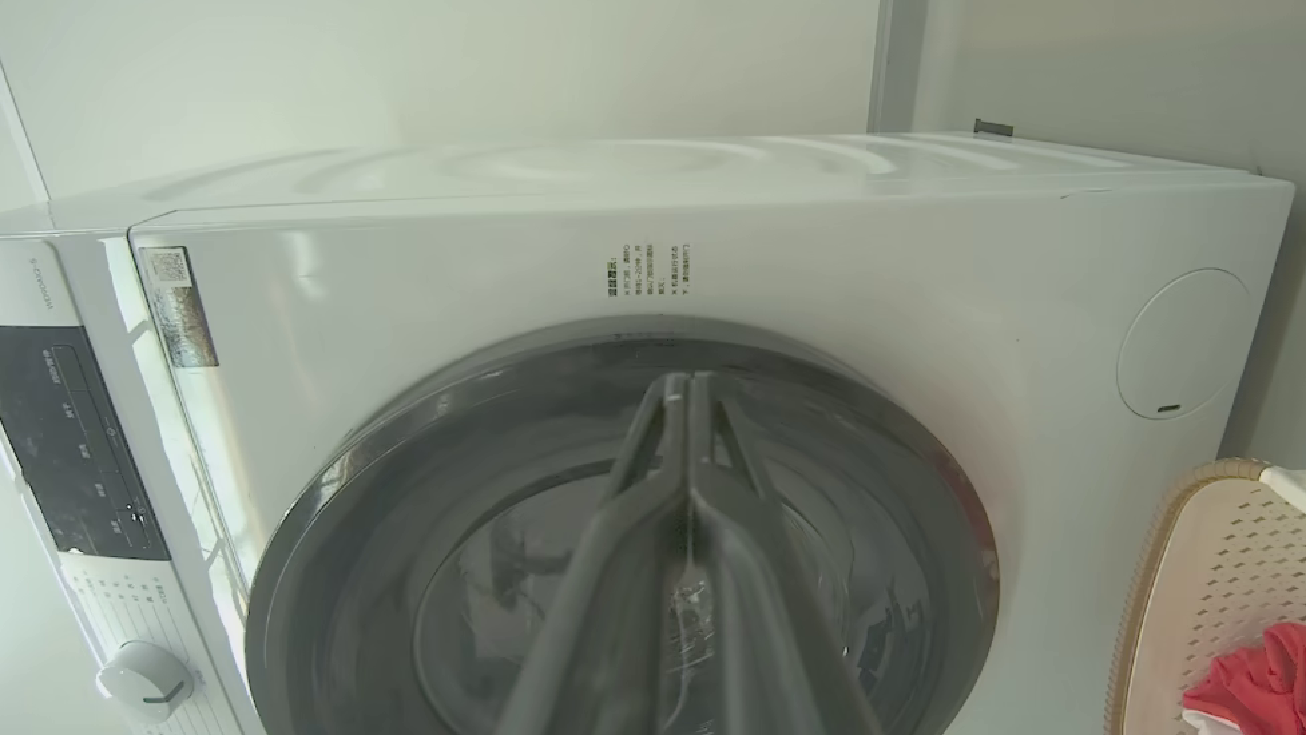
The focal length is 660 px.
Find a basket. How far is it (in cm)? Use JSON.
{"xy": [1247, 557], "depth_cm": 40.9}
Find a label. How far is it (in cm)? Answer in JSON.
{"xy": [647, 270], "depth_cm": 36.0}
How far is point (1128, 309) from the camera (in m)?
0.421
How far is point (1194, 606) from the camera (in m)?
0.427
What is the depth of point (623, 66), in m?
0.864
